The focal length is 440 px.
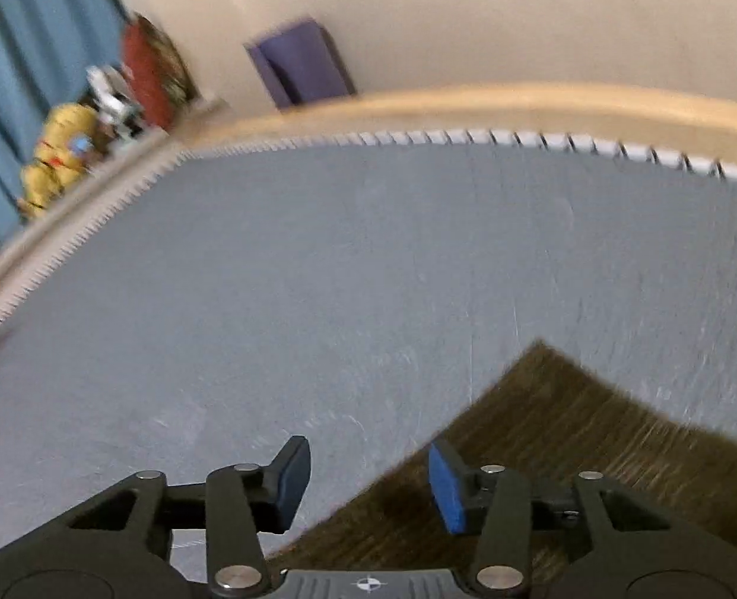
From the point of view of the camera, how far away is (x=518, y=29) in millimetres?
755

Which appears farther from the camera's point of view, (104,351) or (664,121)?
(104,351)

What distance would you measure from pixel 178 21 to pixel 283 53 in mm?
474

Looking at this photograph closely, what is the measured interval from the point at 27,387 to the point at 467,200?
70.6 centimetres

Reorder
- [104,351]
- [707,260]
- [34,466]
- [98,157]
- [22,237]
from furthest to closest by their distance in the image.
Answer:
[98,157] → [22,237] → [104,351] → [34,466] → [707,260]

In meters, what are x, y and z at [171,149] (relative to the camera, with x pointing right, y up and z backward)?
(-0.636, 0.503, -1.300)

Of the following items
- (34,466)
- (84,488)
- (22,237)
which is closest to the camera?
(84,488)

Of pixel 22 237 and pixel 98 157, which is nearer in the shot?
pixel 22 237

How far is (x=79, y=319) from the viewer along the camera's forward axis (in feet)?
2.17

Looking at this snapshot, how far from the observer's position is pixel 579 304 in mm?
277

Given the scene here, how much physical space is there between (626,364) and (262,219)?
0.50 meters

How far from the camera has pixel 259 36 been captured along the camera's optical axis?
1.30 metres

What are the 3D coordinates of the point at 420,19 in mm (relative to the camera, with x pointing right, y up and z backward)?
(118, 660, -893)

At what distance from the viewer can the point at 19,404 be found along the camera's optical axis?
531 millimetres

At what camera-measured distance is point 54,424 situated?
437 mm

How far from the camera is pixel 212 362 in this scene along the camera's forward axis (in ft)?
1.28

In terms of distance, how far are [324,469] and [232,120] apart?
4.621 feet

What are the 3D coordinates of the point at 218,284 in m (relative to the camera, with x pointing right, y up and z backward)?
(-0.177, 0.021, -0.508)

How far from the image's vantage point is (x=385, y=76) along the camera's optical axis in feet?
3.59

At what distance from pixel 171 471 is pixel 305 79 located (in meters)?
1.08

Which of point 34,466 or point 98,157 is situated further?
point 98,157

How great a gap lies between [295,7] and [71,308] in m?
1.02

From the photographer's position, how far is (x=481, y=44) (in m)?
0.84
